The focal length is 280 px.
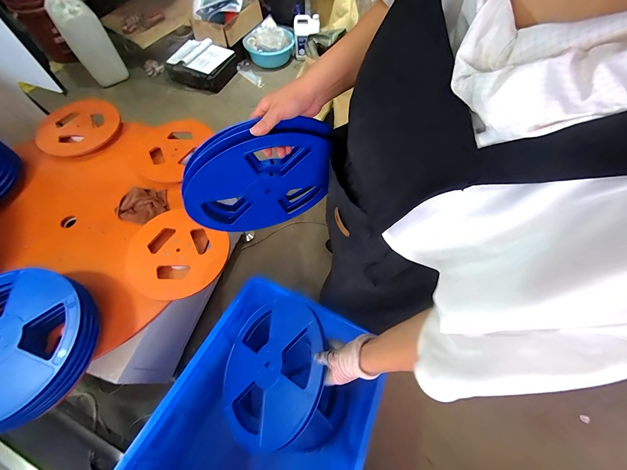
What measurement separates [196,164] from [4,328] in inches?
23.56

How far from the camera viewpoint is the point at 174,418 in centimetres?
72.9

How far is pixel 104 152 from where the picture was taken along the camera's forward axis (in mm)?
990

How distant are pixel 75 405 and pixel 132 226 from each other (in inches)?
29.46

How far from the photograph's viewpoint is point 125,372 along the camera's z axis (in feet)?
2.472

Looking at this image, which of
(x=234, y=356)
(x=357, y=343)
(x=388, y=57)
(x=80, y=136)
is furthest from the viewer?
(x=80, y=136)

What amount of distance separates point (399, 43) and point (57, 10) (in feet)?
8.225

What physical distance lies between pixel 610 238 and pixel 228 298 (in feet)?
4.115

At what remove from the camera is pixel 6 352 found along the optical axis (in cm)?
58.3

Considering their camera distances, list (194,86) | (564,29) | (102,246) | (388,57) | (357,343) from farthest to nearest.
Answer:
1. (194,86)
2. (102,246)
3. (357,343)
4. (388,57)
5. (564,29)

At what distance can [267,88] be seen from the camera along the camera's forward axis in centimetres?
198.6

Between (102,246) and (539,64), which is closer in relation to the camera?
(539,64)

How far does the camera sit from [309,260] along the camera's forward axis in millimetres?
1304

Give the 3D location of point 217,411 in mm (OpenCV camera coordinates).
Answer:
(-352, 651, 1017)

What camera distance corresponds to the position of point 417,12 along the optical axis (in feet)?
0.752

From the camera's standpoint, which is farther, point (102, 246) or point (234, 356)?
point (102, 246)

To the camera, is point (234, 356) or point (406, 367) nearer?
point (406, 367)

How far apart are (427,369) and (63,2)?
8.674 ft

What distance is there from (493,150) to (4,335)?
36.65 inches

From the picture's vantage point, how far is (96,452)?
0.971m

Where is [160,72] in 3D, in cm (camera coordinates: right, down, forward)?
(-114.3, -121.9, 206.7)

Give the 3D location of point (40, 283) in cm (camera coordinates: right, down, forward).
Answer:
(-65.1, 11.5, 65.8)

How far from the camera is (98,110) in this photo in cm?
107.7
